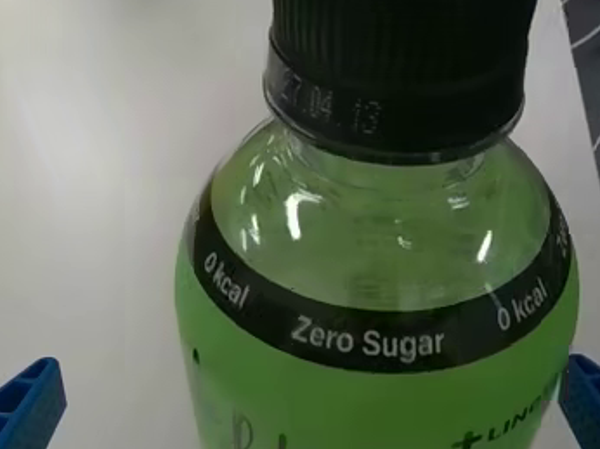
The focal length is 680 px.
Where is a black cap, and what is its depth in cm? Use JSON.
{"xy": [380, 18], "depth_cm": 6.8}
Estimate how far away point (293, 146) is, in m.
0.087
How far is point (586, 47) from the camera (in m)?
2.003
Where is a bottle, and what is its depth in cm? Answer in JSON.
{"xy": [375, 319], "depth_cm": 8.2}
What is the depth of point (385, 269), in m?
0.083
